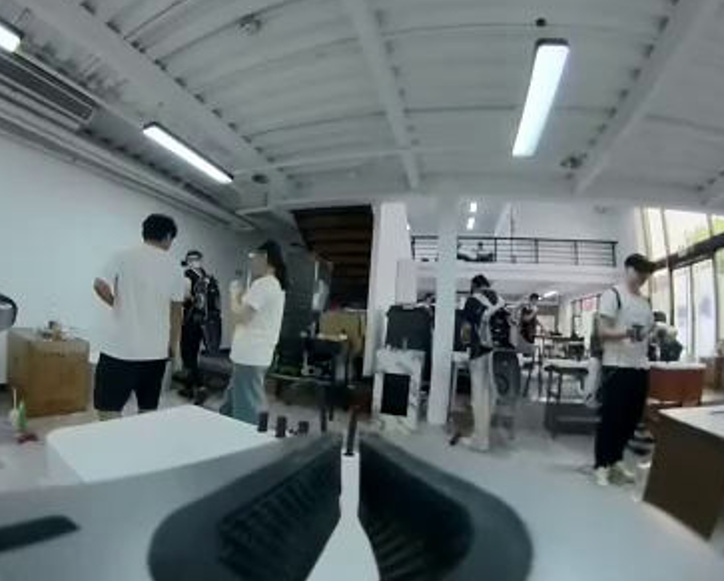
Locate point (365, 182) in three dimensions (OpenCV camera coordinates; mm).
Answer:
(52, -1282, 3463)

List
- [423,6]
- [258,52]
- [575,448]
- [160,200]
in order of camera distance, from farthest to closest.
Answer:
[160,200] > [575,448] > [258,52] > [423,6]

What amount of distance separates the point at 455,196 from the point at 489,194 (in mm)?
378

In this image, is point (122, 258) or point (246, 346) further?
point (246, 346)

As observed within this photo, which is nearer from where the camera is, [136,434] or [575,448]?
[136,434]

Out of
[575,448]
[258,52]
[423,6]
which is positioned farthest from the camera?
[575,448]

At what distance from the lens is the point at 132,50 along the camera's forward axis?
1.42 meters

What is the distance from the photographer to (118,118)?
219.1cm

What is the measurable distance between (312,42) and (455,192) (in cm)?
218.5

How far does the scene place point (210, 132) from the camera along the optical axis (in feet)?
7.77

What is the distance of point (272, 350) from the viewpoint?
1884 mm

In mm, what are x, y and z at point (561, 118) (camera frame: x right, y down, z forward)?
(1654, -1400, 2027)

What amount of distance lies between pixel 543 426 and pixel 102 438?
11.950 ft

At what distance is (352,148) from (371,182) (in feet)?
1.98

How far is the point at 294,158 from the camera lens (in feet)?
10.37

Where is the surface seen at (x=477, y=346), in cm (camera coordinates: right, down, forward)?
(101.0, 49.0, 253.5)

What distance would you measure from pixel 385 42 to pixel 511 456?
126.89 inches

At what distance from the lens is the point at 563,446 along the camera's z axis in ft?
7.61

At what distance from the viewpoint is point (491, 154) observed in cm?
275.7

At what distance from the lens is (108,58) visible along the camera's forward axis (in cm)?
130.8

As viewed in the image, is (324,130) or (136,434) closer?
(136,434)

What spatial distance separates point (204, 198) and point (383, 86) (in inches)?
115.62

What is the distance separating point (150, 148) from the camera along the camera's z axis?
2.74 m
